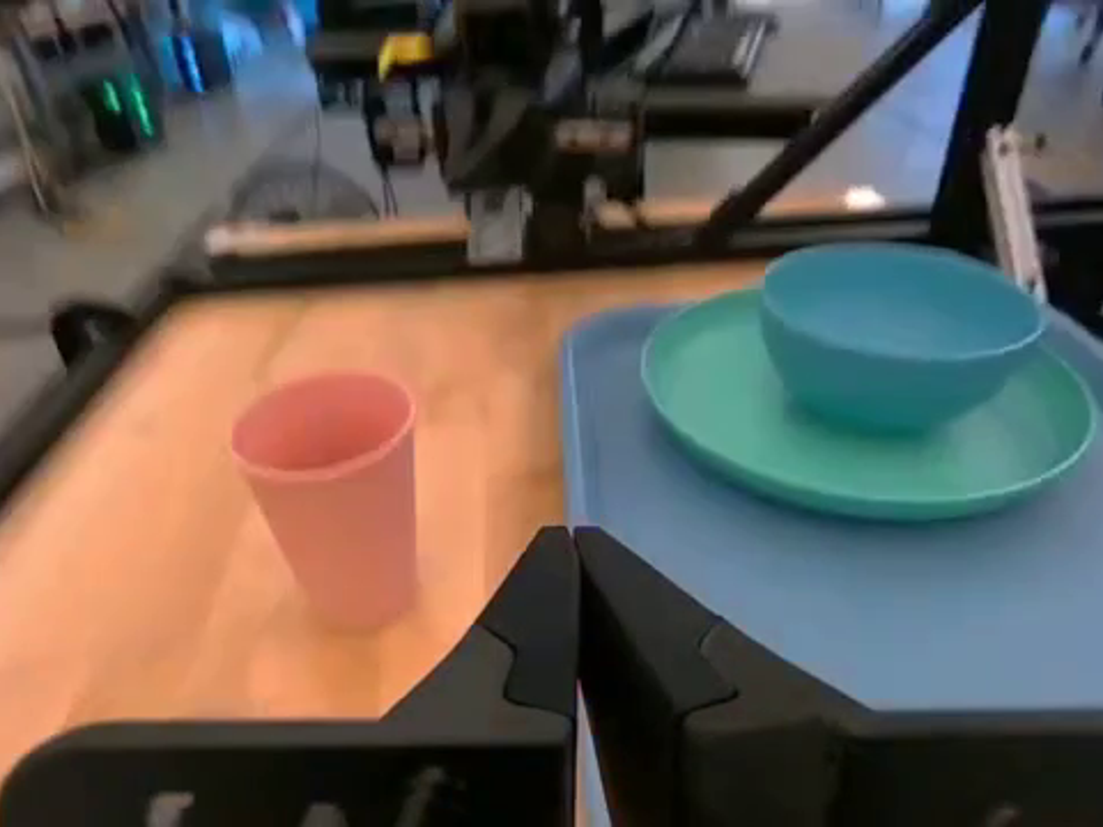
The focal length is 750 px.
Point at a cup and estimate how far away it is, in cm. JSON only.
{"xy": [336, 497], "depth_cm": 30.1}
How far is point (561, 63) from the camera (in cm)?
48.3
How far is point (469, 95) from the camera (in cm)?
46.1
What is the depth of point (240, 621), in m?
0.370
